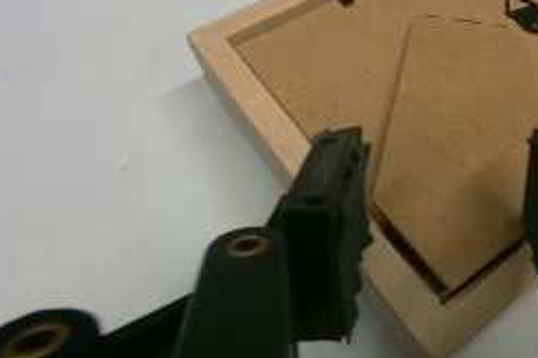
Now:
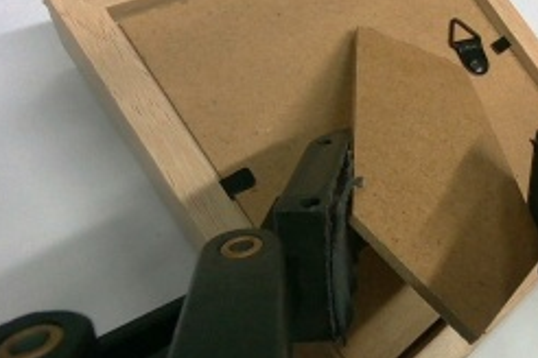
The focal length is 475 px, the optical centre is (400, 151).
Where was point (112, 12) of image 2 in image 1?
[229, 40]
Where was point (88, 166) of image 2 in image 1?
[229, 168]
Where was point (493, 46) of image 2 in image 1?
out of view
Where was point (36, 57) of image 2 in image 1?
[194, 100]
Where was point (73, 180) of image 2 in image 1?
[219, 178]
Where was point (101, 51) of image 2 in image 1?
[222, 64]
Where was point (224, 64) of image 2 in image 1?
[310, 62]
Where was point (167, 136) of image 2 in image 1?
[268, 112]
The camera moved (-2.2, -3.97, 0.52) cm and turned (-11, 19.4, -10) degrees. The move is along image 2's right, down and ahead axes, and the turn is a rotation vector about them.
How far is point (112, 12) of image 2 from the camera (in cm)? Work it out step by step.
Match in image 1: (229, 40)
Lens distortion: small
Corrected for the turn = (229, 40) rotated by (11, -19.4, 10) degrees = (28, -154)
Disparity in y = -154 - 12 = -166 px
Pixels from centre = -154 - 151 = -305 px
Depth = (focal length * move down - pixels from centre * move ahead) / disparity = (475 * (-3.97) - (-305) * 0.52) / (-166) = (-1885.75 - (-158.6)) / (-166) = -1727.15 / (-166) = 10.4 cm
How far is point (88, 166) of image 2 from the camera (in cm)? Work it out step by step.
Match in image 1: (229, 168)
Lens distortion: small
Corrected for the turn = (229, 168) rotated by (11, -19.4, 10) degrees = (15, 16)
Disparity in y = 16 - 166 = -150 px
Pixels from centre = 16 - 151 = -135 px
Depth = (focal length * move down - pixels from centre * move ahead) / disparity = (475 * (-3.97) - (-135) * 0.52) / (-150) = (-1885.75 - (-70.2)) / (-150) = -1815.55 / (-150) = 12.1 cm
